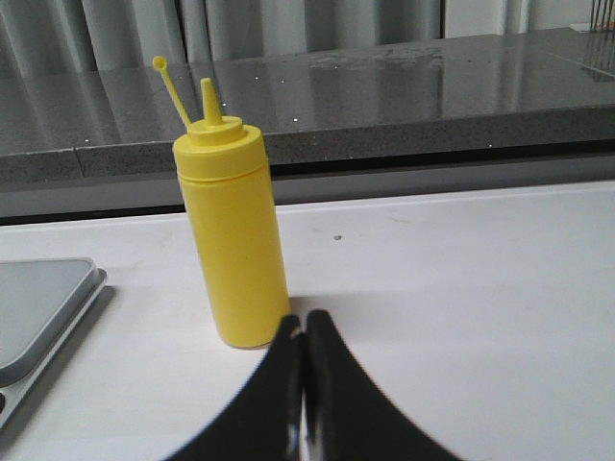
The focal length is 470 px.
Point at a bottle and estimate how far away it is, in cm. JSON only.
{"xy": [221, 157], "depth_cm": 29.8}
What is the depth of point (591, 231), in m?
0.475
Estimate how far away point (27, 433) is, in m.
0.322
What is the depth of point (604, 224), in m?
0.485
